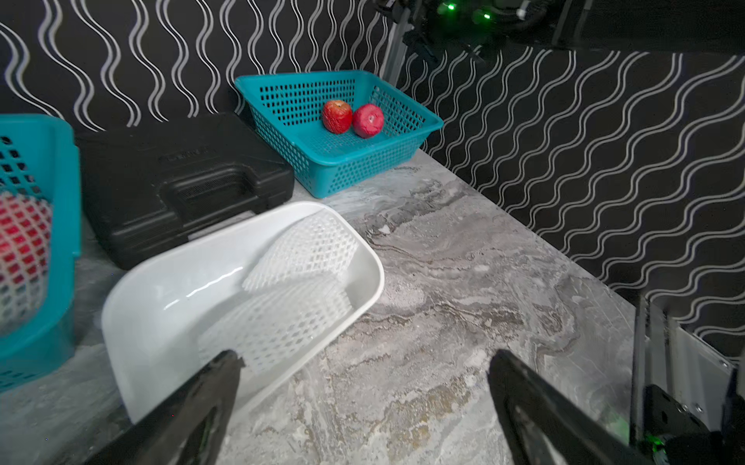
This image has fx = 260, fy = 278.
### which one closer to camera, the teal basket @ <332, 160> or the red apple @ <337, 110>?
Between the teal basket @ <332, 160> and the red apple @ <337, 110>, the one that comes first in depth is the teal basket.

### Does the red apple @ <337, 110> stretch wider than 5 inches? Reply YES or NO.
NO

